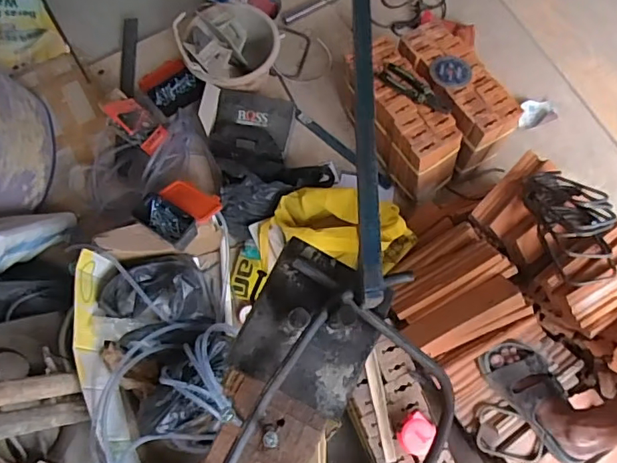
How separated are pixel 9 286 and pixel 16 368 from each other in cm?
18.7

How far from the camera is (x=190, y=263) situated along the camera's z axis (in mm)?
1206

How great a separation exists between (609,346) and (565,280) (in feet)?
0.486

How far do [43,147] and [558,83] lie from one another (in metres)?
1.427

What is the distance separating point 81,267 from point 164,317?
0.202 metres

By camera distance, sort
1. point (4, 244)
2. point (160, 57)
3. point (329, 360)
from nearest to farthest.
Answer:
point (329, 360) → point (4, 244) → point (160, 57)

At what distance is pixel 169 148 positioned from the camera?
1.359m

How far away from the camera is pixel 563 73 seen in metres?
1.499

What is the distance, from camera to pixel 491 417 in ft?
3.333

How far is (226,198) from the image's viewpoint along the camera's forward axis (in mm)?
1279

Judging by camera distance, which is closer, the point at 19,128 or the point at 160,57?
the point at 19,128

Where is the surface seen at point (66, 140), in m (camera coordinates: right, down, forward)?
(-0.668, -0.250, 1.420)

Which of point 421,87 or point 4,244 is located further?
point 421,87

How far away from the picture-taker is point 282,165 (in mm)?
1325

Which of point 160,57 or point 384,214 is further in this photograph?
point 160,57

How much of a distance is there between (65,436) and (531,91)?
1.470 m

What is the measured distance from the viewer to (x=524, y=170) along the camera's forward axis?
3.775ft

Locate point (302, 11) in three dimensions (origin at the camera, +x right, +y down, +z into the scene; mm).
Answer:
(-18, -666, 1557)

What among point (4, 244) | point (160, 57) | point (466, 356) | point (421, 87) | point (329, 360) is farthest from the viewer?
point (160, 57)

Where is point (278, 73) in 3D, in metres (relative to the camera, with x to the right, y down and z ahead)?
(-0.087, -0.457, 1.488)

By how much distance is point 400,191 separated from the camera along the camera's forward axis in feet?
4.495

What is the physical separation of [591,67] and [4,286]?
5.391 ft

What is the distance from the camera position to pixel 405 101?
121.3 centimetres
